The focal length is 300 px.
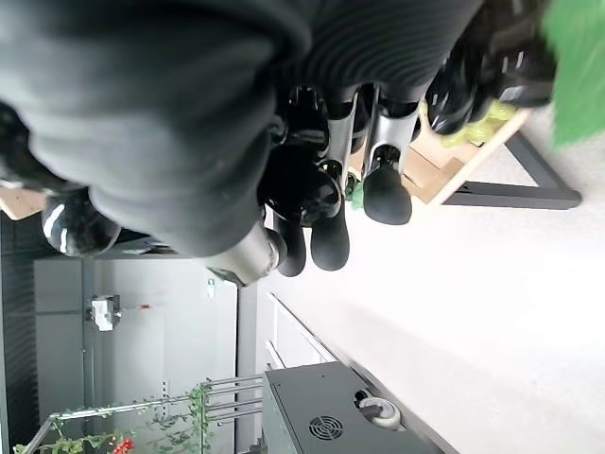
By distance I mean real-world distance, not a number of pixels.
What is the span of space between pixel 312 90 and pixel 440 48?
0.049 meters

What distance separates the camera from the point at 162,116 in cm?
6.1

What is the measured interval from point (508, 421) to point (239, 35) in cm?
130.0

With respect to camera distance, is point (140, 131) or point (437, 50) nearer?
point (140, 131)

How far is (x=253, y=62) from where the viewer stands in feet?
0.221

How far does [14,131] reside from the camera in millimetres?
141

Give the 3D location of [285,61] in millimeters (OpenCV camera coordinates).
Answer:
(-1, -45, 75)

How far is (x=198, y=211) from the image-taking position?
0.263 feet

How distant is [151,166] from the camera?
0.223 feet

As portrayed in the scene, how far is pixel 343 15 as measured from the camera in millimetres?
73

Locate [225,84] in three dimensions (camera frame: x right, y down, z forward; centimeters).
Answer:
(-1.4, -3.4, 6.5)

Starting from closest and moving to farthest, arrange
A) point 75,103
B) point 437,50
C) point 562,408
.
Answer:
point 75,103 → point 437,50 → point 562,408

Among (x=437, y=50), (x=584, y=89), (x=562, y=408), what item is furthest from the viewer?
(x=562, y=408)

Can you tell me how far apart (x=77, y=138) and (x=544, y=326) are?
3.771 feet

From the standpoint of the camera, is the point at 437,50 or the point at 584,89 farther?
the point at 584,89

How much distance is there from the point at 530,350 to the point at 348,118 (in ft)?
3.627

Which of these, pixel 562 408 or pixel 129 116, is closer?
pixel 129 116

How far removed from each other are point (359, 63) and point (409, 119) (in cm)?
6.9

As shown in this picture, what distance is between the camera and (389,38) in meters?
0.080

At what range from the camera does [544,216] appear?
865 mm

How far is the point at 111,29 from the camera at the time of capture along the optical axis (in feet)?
0.176

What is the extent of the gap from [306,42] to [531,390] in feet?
3.931

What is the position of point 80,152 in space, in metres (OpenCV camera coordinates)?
(-0.046, -0.020, 0.067)
